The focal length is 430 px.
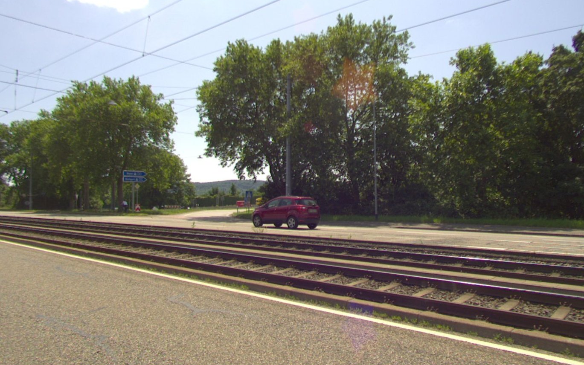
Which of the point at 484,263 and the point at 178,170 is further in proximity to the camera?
the point at 178,170

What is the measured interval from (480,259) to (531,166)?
56.4ft

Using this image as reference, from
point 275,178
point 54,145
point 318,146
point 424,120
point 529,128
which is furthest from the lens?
point 54,145

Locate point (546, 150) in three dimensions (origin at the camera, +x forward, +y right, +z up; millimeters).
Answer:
(25552, 15621, 1884)

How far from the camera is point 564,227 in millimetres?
20846

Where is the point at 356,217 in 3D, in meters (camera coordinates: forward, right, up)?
(33.67, 5.14, -2.70)

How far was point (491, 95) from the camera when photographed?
2514cm

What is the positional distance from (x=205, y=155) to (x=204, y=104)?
9966 millimetres

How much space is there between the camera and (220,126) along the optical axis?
44.6 meters

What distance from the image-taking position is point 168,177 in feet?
201

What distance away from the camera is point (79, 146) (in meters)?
53.6

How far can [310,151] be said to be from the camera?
106 feet

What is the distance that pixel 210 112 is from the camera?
39570 mm

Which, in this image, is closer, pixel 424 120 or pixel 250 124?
pixel 424 120

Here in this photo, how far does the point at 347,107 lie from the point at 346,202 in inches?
376

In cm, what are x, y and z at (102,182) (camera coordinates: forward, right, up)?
(5514, -2407, -1)

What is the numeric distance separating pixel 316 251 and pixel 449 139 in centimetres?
1654

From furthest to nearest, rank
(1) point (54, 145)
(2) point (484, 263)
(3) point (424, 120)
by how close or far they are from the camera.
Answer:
1. (1) point (54, 145)
2. (3) point (424, 120)
3. (2) point (484, 263)

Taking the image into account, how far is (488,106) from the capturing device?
92.5 feet

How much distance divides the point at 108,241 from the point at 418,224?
1779cm

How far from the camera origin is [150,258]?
12252 mm

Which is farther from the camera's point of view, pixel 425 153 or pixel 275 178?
pixel 275 178

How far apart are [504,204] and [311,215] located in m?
14.6
